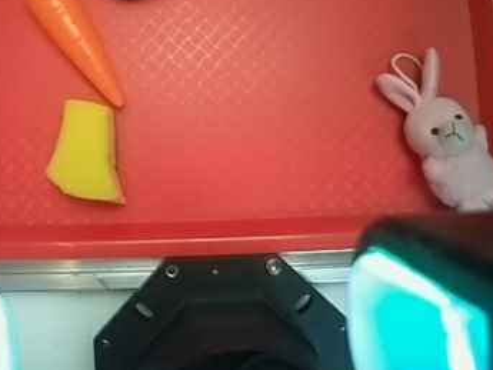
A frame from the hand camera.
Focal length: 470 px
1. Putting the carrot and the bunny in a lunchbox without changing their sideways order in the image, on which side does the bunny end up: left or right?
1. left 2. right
2
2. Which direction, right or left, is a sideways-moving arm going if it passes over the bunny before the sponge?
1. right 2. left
2
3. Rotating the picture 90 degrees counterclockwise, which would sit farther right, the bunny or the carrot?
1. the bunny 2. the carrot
1
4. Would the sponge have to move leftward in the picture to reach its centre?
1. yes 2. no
2
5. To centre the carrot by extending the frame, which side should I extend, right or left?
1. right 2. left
2
